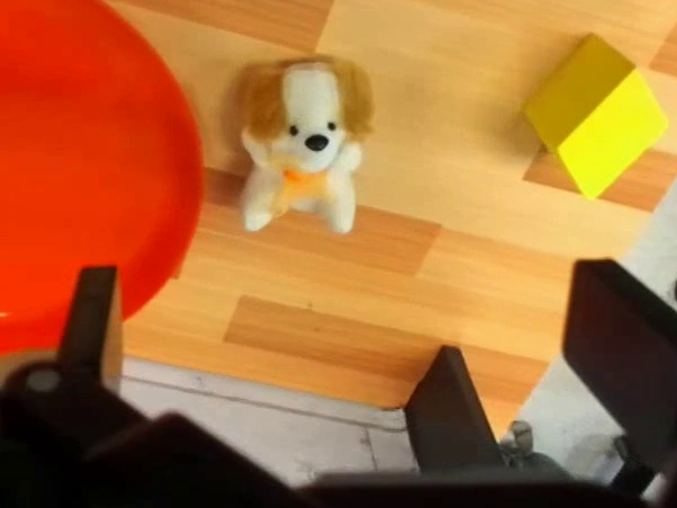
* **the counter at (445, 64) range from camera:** 33.4 cm
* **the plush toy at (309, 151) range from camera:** 32.2 cm
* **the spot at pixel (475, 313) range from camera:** 40.8 cm
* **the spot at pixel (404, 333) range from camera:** 40.9 cm
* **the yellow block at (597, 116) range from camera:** 31.1 cm
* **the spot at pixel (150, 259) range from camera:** 35.1 cm
